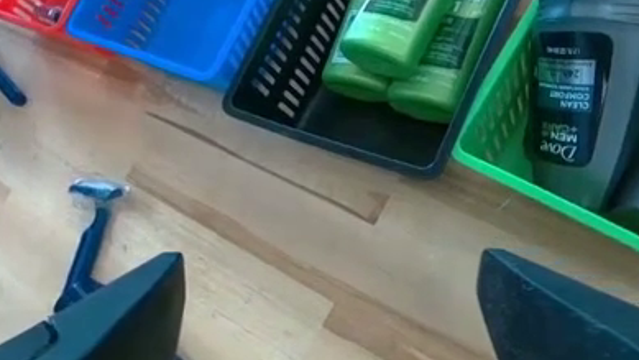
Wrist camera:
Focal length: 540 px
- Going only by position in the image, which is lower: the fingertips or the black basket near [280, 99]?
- The fingertips
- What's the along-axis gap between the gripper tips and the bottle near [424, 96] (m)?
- About 0.153 m
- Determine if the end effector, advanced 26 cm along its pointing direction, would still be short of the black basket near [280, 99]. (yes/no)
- No
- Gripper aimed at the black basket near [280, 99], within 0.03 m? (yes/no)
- Yes
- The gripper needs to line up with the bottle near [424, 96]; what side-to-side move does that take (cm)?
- 5.0 cm right
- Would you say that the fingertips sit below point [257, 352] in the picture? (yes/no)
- No
